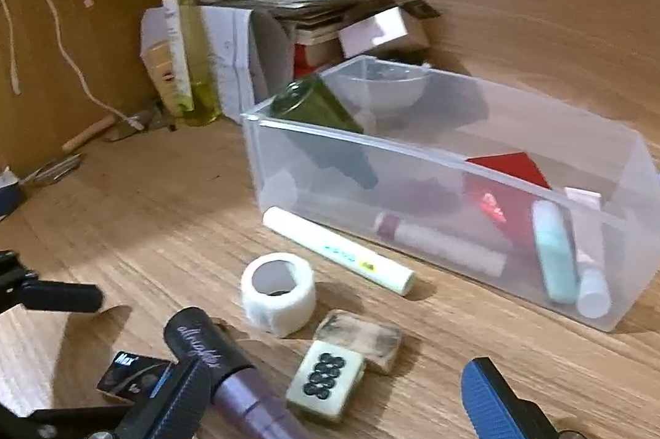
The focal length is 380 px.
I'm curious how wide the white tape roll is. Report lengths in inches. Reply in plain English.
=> Looks like 1.4 in.
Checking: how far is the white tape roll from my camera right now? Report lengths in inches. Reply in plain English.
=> It's 8.0 in away.
